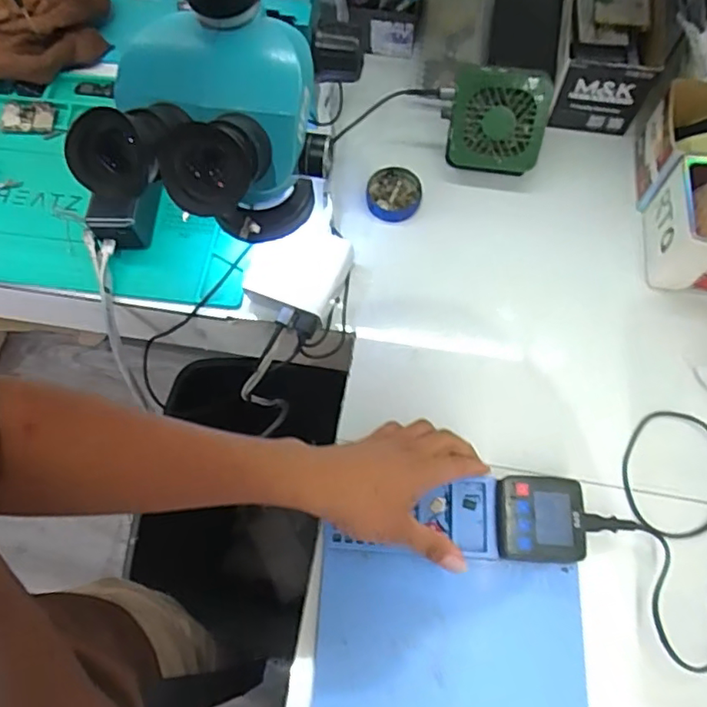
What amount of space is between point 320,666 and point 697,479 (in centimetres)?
37.1

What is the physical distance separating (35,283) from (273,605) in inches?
31.88

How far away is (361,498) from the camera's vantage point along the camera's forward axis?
0.422m

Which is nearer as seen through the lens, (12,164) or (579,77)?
(579,77)

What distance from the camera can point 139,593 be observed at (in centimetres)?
56.4

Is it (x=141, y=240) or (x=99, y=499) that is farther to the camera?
(x=141, y=240)

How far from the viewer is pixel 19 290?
63.0cm

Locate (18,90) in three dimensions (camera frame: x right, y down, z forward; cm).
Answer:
(-41.5, -32.6, 70.5)

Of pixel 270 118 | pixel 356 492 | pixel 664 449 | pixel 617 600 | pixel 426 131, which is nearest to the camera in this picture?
pixel 270 118

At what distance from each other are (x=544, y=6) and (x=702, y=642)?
2.255ft

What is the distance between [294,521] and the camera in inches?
47.35

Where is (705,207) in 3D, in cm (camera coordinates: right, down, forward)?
(34.6, -14.3, 56.0)

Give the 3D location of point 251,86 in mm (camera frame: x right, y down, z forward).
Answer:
(-71, -186, 398)

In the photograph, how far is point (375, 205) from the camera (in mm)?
638

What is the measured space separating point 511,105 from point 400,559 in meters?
0.459

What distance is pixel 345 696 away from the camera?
1.529 ft

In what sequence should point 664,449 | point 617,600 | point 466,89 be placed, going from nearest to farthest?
point 617,600, point 664,449, point 466,89

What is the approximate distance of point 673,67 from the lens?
0.612 meters

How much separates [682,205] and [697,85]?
0.420ft

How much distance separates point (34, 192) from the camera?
664 mm

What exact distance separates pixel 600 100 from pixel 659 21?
11.0 centimetres

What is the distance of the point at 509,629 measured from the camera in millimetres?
477

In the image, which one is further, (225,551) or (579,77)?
(225,551)
